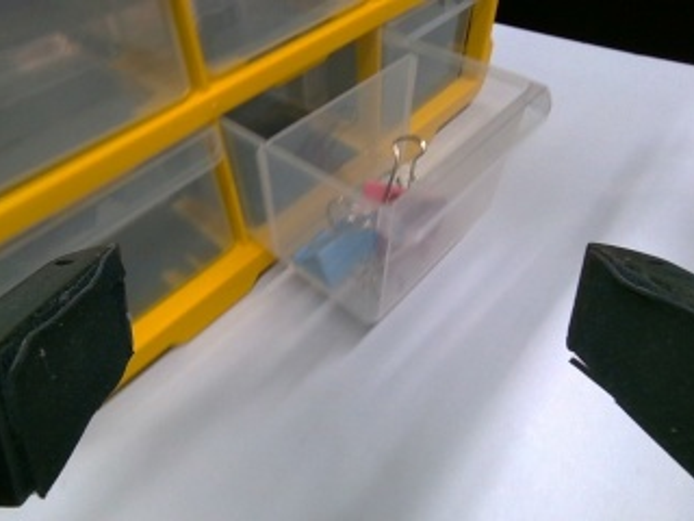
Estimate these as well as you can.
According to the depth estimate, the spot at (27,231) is 0.16 m from the camera.
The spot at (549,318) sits 0.26 m from the camera.
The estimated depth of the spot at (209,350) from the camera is 0.25 m.
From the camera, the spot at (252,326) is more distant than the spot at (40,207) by 0.10 m.
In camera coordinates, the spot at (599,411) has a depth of 0.22 m.
